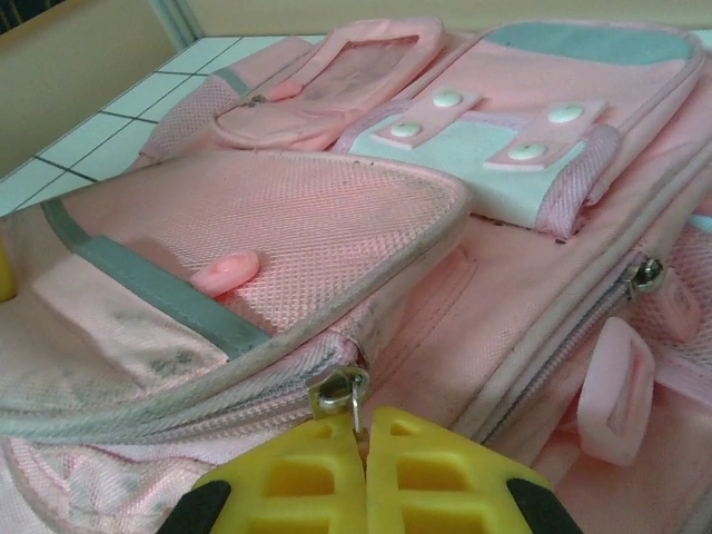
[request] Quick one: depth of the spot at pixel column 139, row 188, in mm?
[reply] 194 millimeters
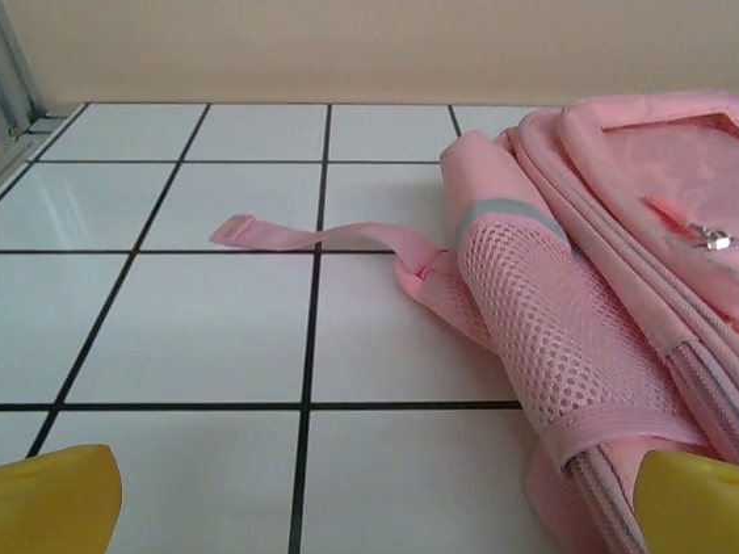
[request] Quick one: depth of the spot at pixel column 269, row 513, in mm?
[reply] 174 millimeters
